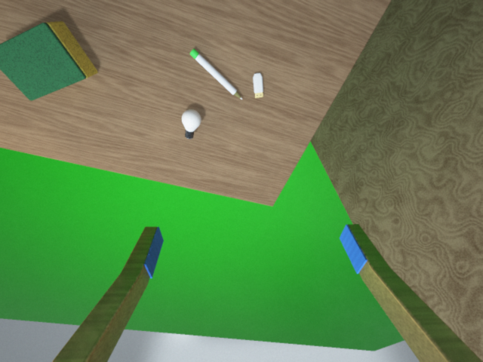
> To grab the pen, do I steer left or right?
Left, that's it.
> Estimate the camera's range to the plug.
The depth is 36.4 cm.
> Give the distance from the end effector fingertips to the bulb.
Distance is 32.0 cm.
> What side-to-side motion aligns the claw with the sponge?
28.5 cm to the left to line up with the sponge.
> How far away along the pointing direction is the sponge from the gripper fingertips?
The sponge is 29.9 cm ahead.
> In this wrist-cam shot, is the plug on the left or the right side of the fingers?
Hmm, right.
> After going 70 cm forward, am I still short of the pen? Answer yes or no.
No
